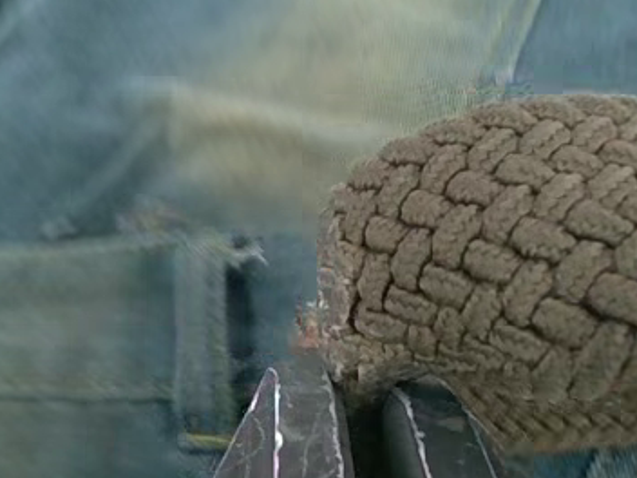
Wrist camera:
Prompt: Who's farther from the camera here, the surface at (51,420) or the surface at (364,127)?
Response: surface at (364,127)

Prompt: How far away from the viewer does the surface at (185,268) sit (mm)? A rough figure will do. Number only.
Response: 194

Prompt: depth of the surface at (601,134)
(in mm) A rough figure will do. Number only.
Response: 91

